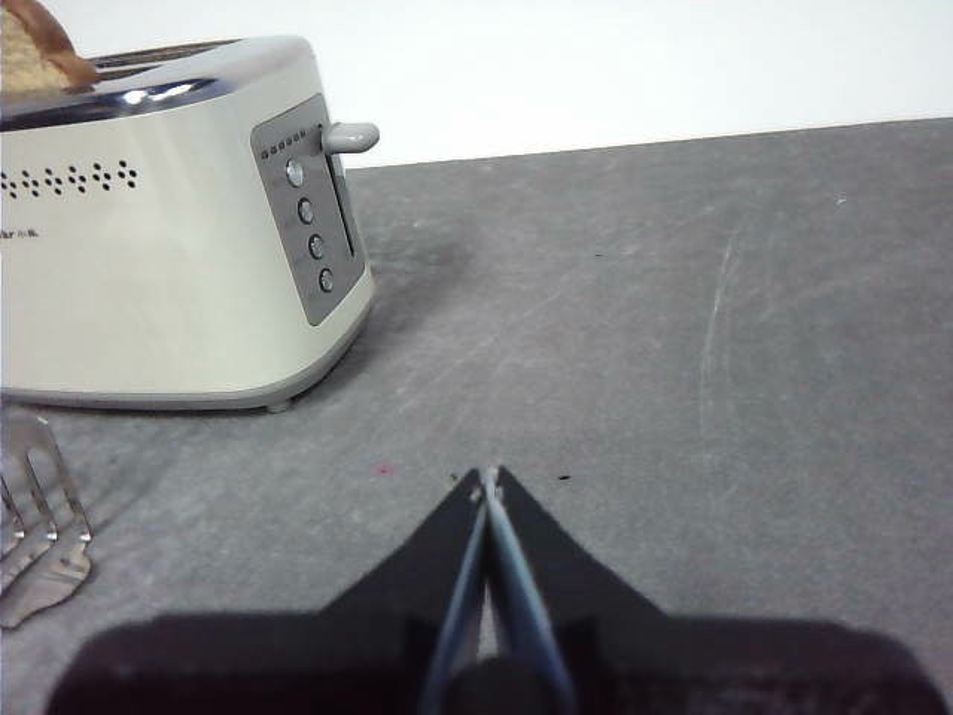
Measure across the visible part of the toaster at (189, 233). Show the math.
Physical size ≈ 20.3 cm
Edge pixels: (189, 45), (189, 408)
Apparent size = 408 - 45 = 363 px
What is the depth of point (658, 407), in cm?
34.4
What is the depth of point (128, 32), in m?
0.770
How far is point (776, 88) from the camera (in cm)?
68.1
